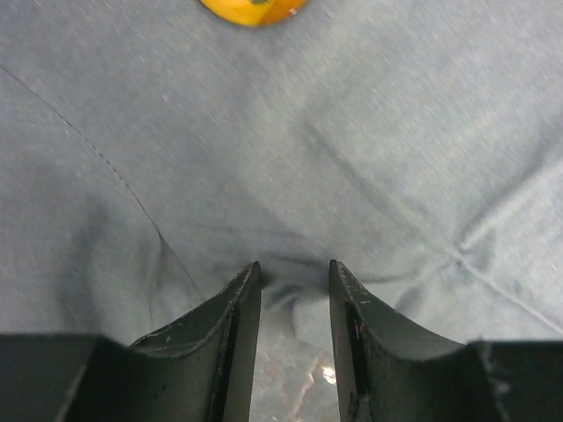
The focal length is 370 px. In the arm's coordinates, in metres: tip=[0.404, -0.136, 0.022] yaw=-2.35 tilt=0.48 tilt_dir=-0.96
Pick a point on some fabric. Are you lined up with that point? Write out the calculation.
Fabric: pixel (403, 139)
Spot straight below the gripper: (293, 258)
Error right in the picture ≈ 0.043 m
Error up in the picture ≈ 0.050 m
Picture right, in the arm's axes = (cos(yaw), sin(yaw)) = (cos(-2.35), sin(-2.35)) = (-0.703, -0.711)
Picture up, in the arm's axes = (-sin(yaw), cos(yaw)) = (0.711, -0.703)
Move = error right · picture right + error up · picture up = 0.043 · (-0.703, -0.711) + 0.050 · (0.711, -0.703) = (0.005, -0.066) m
New position = tip + move = (0.404, -0.136) + (0.005, -0.066) = (0.409, -0.202) m
Length of the move = √(0.005² + (-0.066)²) = 0.066 m
Lined up (within 0.02 m)? 0.066 ≥ 0.02, so no
